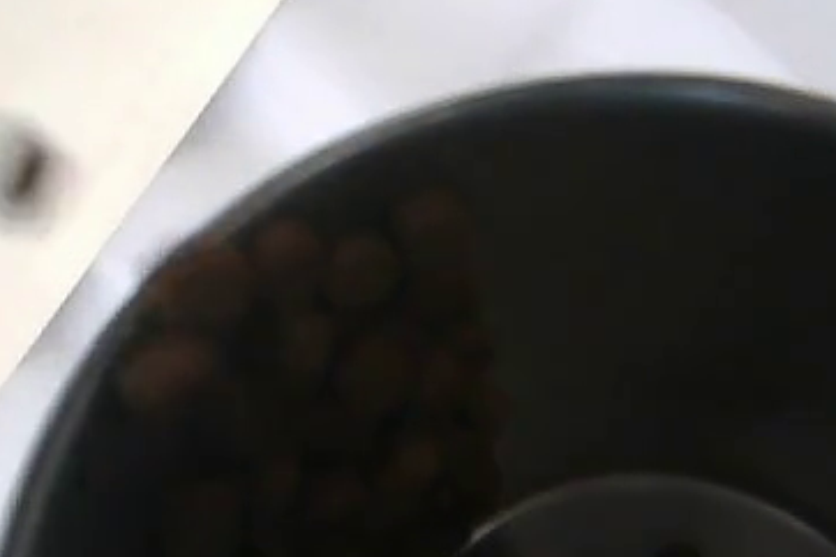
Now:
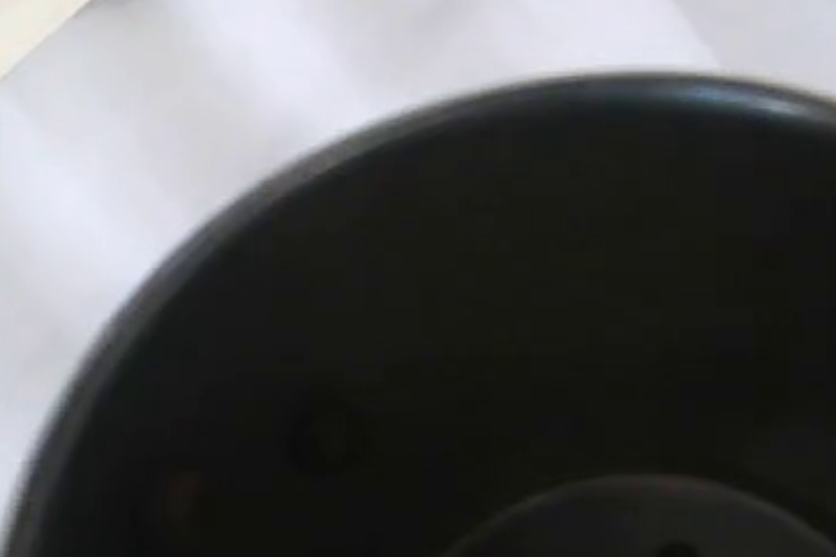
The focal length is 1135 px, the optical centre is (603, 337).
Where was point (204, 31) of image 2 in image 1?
[284, 149]
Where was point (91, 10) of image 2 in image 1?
[178, 153]
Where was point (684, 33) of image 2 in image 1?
[749, 48]
